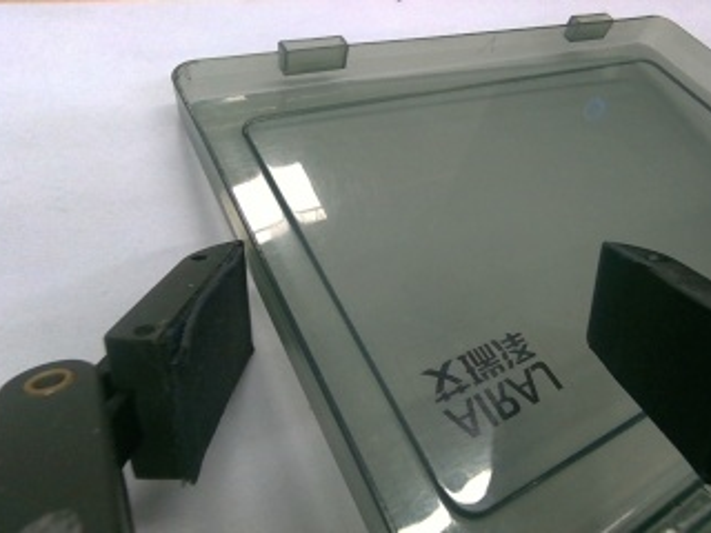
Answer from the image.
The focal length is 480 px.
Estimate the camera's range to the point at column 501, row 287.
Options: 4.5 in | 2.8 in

4.5 in

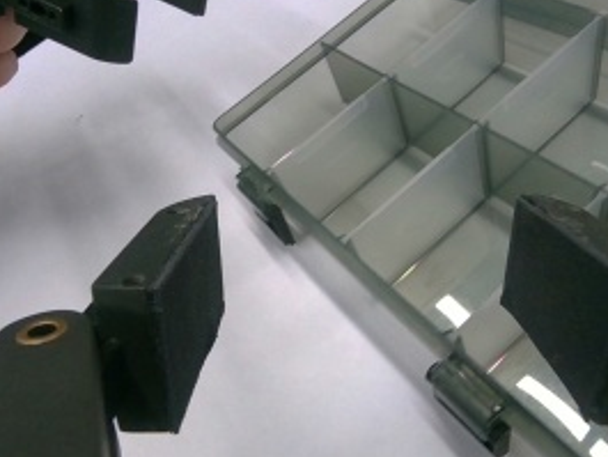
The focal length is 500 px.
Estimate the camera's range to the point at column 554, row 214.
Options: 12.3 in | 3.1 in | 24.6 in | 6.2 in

3.1 in

